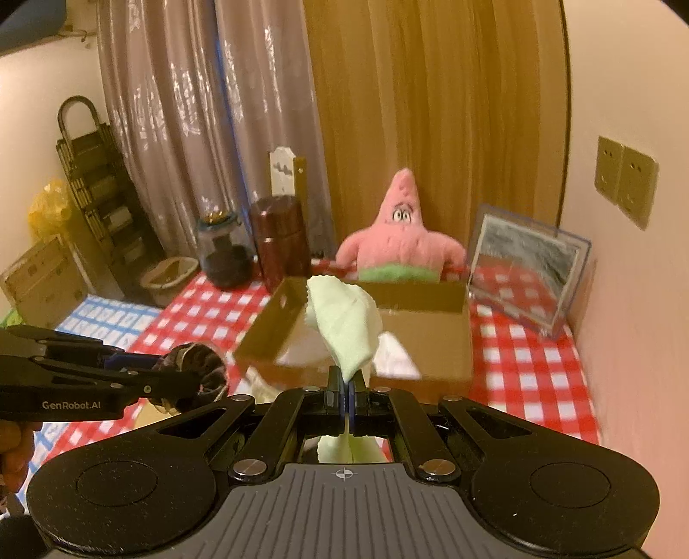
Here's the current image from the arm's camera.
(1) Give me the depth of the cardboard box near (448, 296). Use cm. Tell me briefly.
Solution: 54.0 centimeters or so.
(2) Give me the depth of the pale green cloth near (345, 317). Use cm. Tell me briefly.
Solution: 14.9 centimeters or so.
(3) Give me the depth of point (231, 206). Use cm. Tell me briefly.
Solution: 169.8 centimeters or so.
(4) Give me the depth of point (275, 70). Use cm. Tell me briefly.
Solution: 121.6 centimeters or so.
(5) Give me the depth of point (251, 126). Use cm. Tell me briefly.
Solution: 144.6 centimeters or so.
